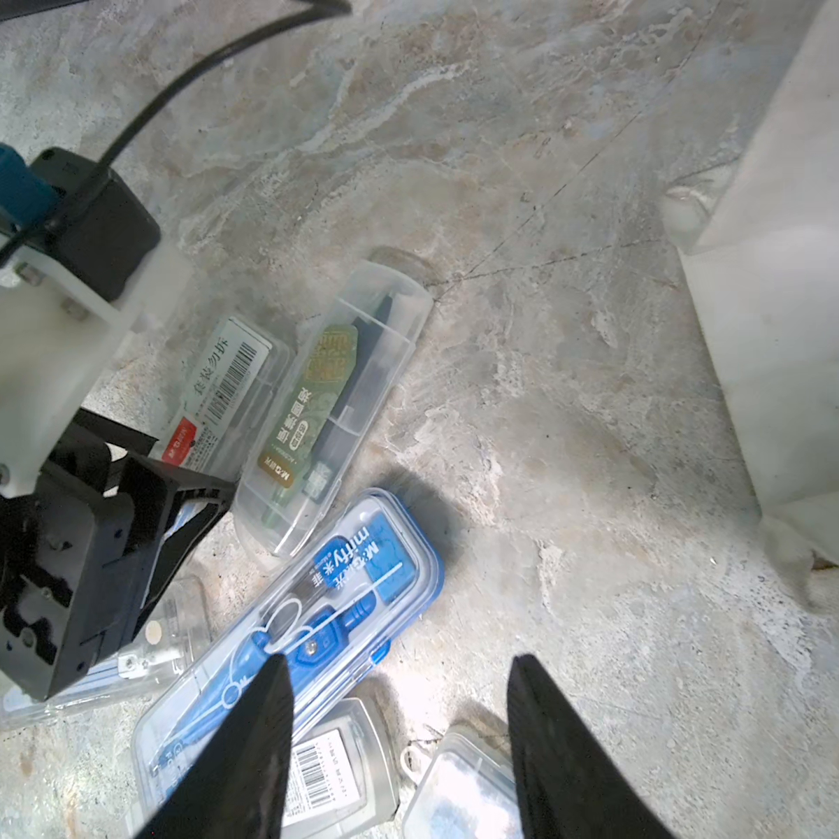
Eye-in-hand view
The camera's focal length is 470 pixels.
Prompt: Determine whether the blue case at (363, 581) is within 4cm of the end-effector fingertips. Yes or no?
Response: No

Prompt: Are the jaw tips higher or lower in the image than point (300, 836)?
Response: Higher

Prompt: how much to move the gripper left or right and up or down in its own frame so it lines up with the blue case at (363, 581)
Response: 1.1cm left and 5.0cm down

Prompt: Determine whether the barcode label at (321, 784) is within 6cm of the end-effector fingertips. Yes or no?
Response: No

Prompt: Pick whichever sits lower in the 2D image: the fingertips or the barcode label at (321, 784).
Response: The barcode label at (321, 784)

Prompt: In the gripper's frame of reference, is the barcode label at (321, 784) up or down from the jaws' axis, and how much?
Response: 11.9cm down

